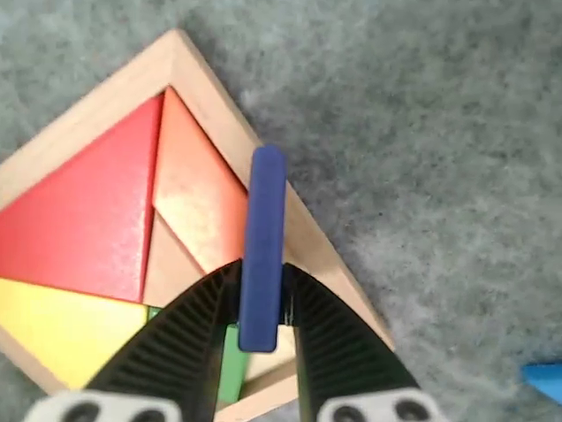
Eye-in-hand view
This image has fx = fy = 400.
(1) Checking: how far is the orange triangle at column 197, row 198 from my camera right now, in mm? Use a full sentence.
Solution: The orange triangle at column 197, row 198 has a depth from the camera of 121 mm.
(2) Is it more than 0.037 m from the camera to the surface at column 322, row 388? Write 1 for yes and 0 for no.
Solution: 1
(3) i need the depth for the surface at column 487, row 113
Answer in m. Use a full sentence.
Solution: The surface at column 487, row 113 appears at a camera distance of 0.114 m.
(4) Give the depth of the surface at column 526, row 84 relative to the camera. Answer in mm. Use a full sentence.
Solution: The camera sees the surface at column 526, row 84 at a depth of 111 mm.
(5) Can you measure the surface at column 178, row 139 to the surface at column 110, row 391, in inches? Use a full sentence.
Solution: The straight-line distance between the surface at column 178, row 139 and the surface at column 110, row 391 is 2.6 in.
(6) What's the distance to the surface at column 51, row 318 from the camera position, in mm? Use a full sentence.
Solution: The surface at column 51, row 318 appears at a camera distance of 141 mm.
